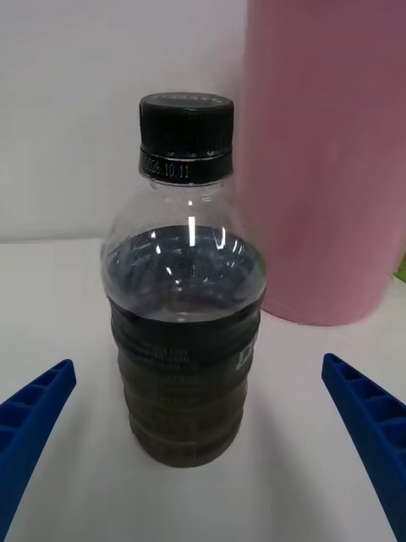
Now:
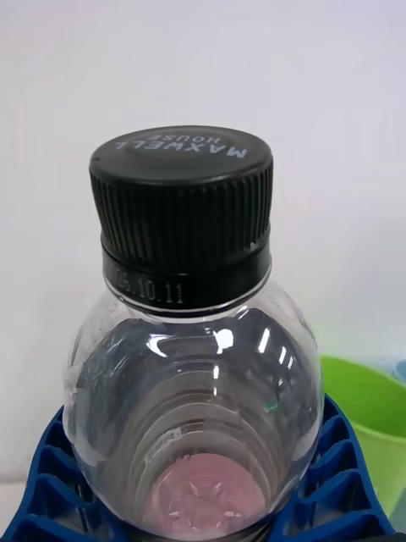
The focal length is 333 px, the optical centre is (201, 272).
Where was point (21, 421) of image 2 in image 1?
[68, 156]
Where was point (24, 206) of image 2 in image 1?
out of view
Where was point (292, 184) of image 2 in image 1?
out of view
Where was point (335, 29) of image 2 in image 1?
out of view
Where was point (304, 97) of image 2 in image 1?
out of view
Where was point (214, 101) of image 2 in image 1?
out of view
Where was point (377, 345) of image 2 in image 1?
out of view
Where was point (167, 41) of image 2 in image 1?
out of view
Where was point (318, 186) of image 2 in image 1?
out of view
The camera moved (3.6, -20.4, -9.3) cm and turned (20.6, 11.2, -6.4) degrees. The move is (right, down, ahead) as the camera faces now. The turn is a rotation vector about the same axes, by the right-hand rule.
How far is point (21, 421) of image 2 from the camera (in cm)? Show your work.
Match in image 1: (68, 156)
Lens distortion: small
Without the rotation = (68, 156) rotated by (-20.6, -11.2, 6.4) degrees = (5, 257)
Shift in y = 257 - 421 = -164 px
Pixels from centre = 257 - 272 = -15 px
Depth = (focal length * move down - pixels from centre * move ahead) / shift = (333 * (-20.4) - (-15) * (-9.3)) / (-164) = (-6793.2 - 139.5) / (-164) = -6932.7 / (-164) = 42.3 cm
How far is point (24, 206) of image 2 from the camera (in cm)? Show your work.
Match in image 1: out of view, so can't triangulate
Depth ~ 35.8 cm
